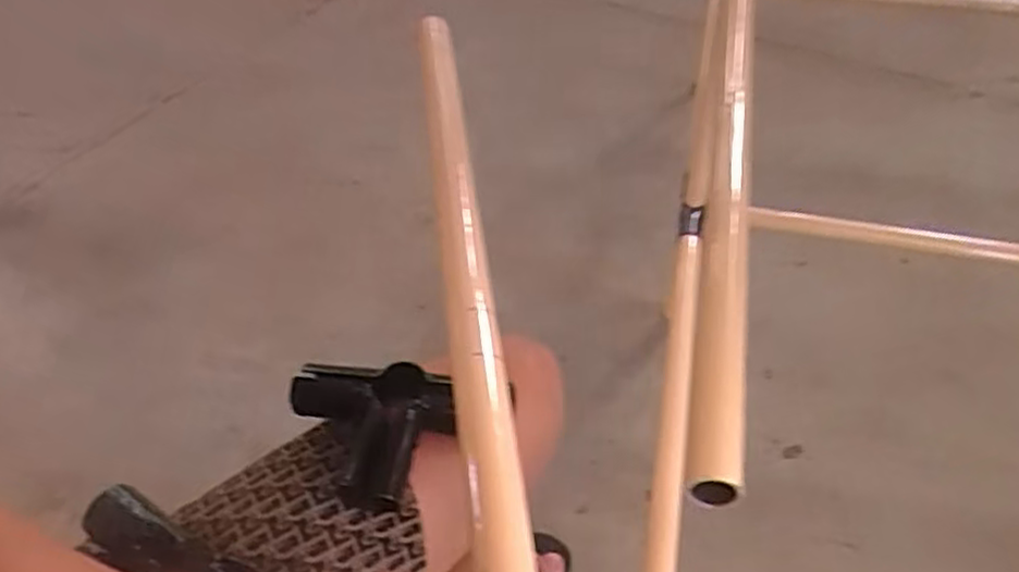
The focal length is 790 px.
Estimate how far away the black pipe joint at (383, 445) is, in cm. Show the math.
Endpoints: (292, 411), (455, 411)
Real size ~ 9.7 cm
Size in pixels = 455 - 292 = 163 px
Distance from the camera = focal length * real size / size in pixels = 790 * 9.7 / 163 = 47.0 cm
